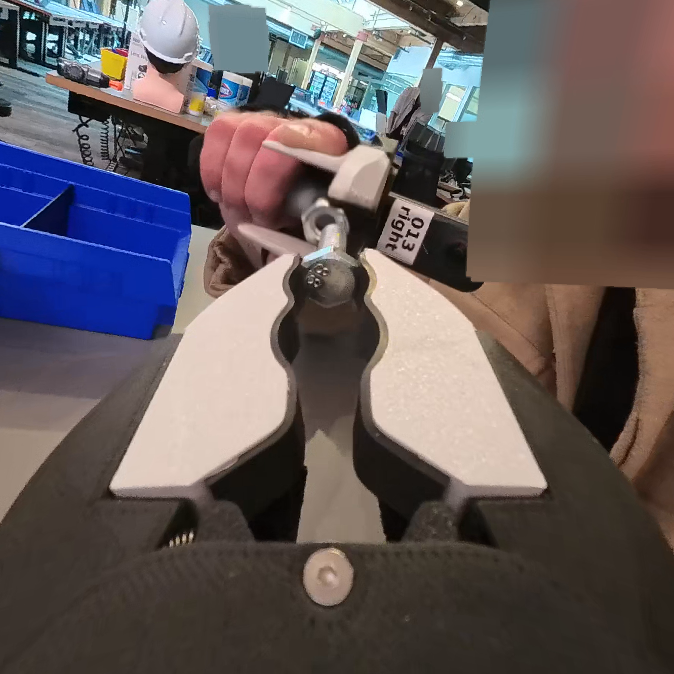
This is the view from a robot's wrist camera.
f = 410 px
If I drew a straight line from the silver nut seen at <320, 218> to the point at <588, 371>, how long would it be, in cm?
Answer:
roughly 27.4 cm
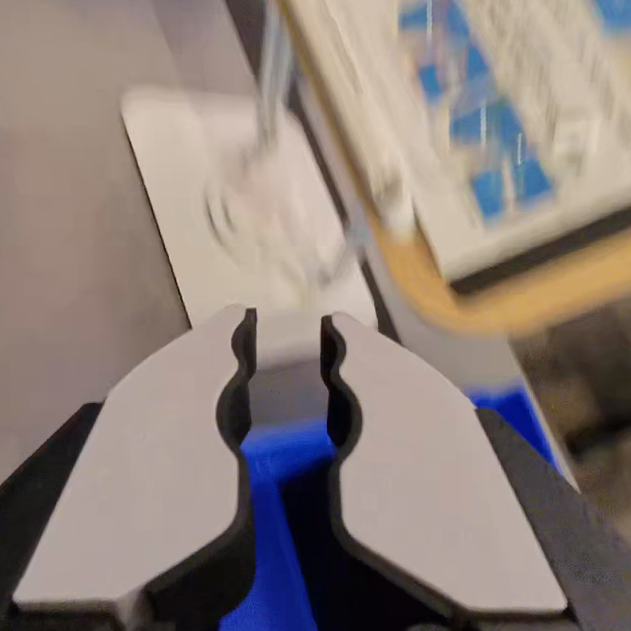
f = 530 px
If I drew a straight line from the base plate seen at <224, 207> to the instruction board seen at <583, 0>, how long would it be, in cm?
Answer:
roughly 25.4 cm
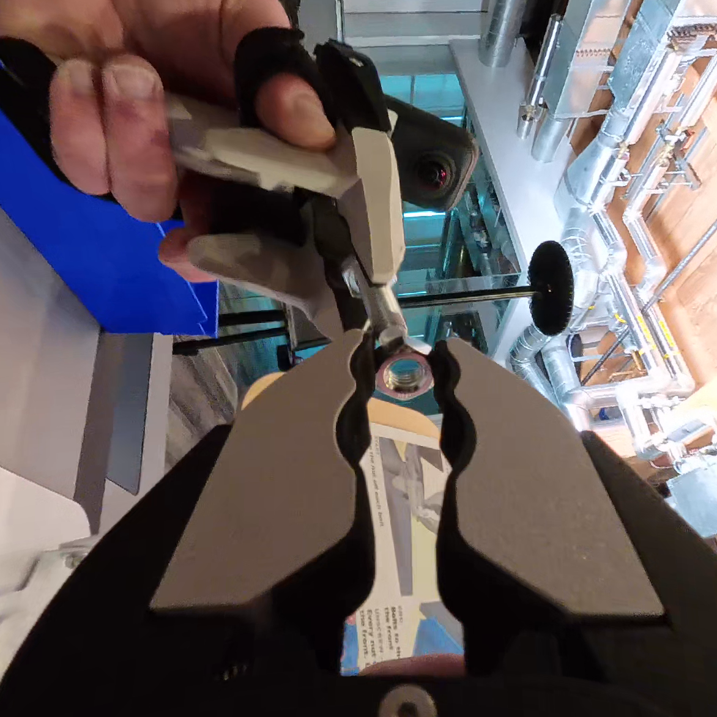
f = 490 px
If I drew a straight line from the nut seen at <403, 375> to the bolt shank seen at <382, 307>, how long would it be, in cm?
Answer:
roughly 2.2 cm
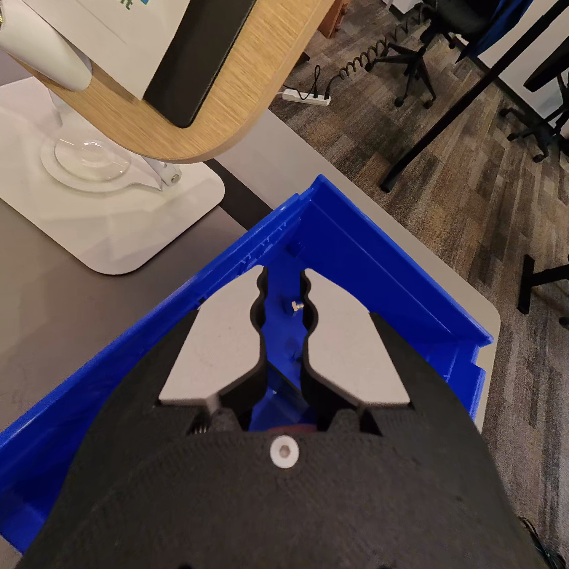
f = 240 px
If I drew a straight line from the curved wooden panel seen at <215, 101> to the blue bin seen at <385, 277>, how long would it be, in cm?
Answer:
roughly 20.1 cm
